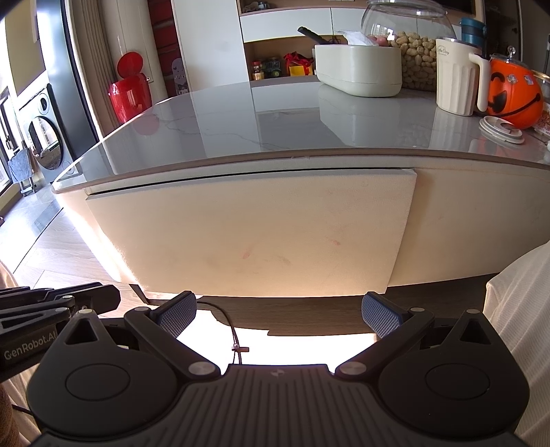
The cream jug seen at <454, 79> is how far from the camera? Roughly 30.1 centimeters.
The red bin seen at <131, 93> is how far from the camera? Roughly 122.0 centimeters.
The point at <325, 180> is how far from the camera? Roughly 27.3 centimeters.
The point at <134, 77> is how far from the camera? Roughly 120.2 centimeters.
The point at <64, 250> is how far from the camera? Roughly 87.3 centimeters.
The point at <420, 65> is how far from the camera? Roughly 43.1 centimeters.
